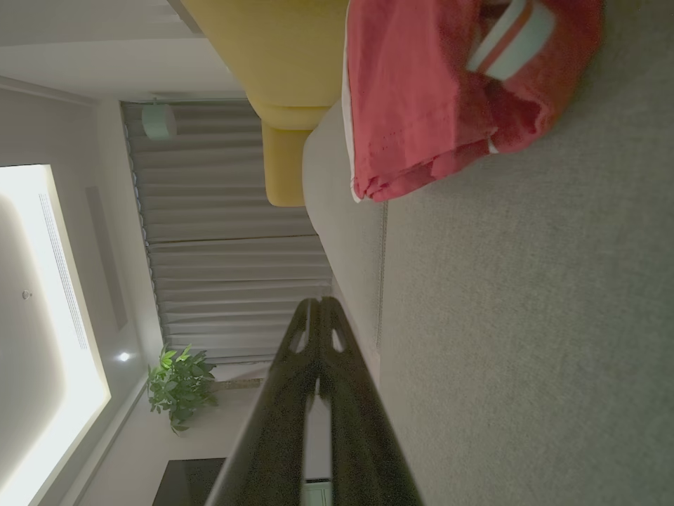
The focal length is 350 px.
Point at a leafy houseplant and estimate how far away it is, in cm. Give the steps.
Location: (179, 378)
Edge pixels: (148, 394), (210, 385)
Apparent span = sqrt((210 - 148)^2 + (394 - 385)^2) = 63 px
Physical span ≈ 58.4 cm
Distance = focal length * physical span / apparent span = 350 * 58.4 / 63 = 324.4 cm
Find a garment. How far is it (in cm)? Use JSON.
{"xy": [463, 67], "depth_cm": 12.4}
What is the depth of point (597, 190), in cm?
12.4
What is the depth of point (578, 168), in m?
0.131
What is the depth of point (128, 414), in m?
3.420
